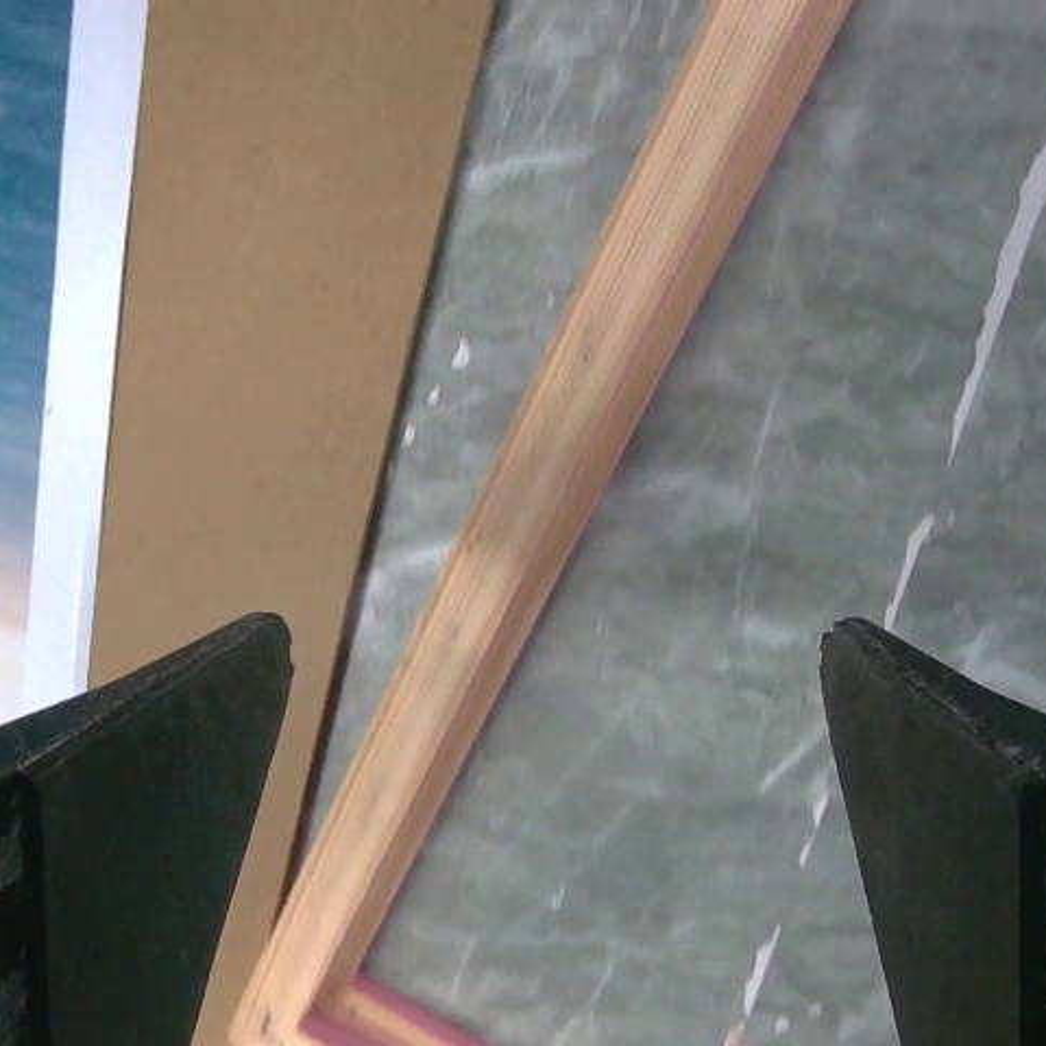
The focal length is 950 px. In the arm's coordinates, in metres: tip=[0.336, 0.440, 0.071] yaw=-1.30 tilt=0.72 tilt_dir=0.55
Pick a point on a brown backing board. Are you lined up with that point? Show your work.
Brown backing board: pixel (306, 96)
Going straight down, the gripper lands at: (624, 561)
Offset right in the picture ≈ -0.065 m
Offset up in the picture ≈ 0.095 m
Picture right, in the arm's axes = (cos(yaw), sin(yaw)) = (cos(-1.30), sin(-1.30)) = (0.267, -0.964)
Picture up, in the arm's axes = (-sin(yaw), cos(yaw)) = (0.964, 0.267)
Move = offset right · picture right + offset up · picture up = -0.065 · (0.267, -0.964) + 0.095 · (0.964, 0.267) = (0.074, 0.088) m
New position = tip + move = (0.336, 0.440) + (0.074, 0.088) = (0.410, 0.528) m
Distance to move = √(0.074² + 0.088²) = 0.115 m
Lined up (within 0.02 m)? 0.115 ≥ 0.02, so no
